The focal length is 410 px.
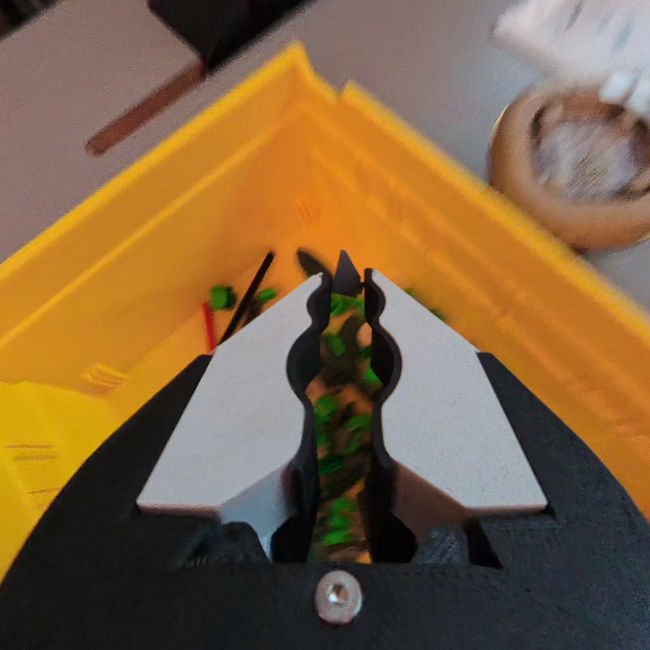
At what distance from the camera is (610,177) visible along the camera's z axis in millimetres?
200

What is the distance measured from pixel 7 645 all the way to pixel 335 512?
0.579 feet

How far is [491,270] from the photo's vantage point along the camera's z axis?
0.546 feet

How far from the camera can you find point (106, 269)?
0.649 feet

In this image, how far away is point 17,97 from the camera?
34.9 centimetres

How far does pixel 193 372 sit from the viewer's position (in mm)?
93

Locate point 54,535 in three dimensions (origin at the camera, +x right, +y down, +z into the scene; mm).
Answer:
(-40, 31, 64)

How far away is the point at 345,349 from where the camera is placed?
0.237 meters

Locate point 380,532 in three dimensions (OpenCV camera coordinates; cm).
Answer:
(2.8, 10.2, 20.3)

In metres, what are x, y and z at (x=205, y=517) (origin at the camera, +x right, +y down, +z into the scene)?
(-0.018, 0.030, 0.066)

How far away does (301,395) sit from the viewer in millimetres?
105

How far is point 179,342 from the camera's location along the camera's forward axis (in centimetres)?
26.1

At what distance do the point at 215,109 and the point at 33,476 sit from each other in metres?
0.173

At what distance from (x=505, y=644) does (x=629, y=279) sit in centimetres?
25.1

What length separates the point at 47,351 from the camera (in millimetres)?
210
